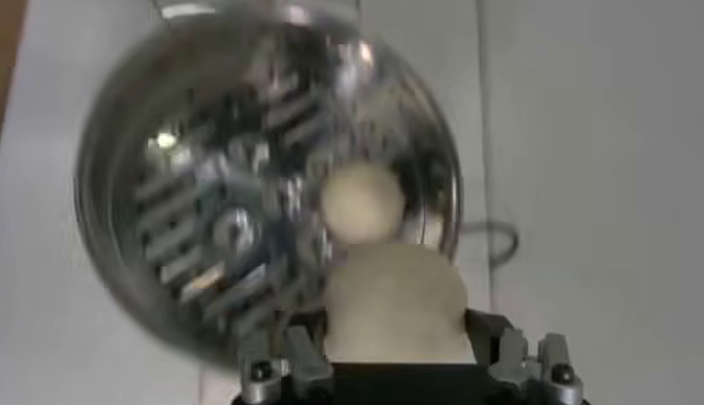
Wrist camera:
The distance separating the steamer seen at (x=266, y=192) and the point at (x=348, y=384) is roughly 27.9 cm.
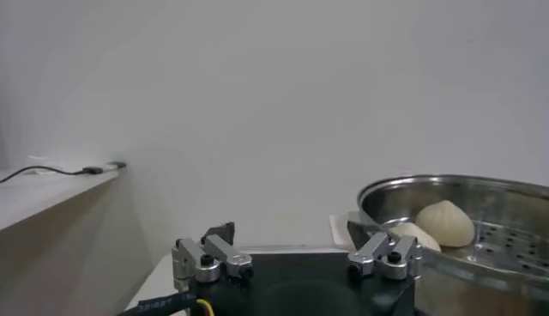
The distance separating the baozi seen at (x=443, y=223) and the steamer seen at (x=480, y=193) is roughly 11.0 cm.
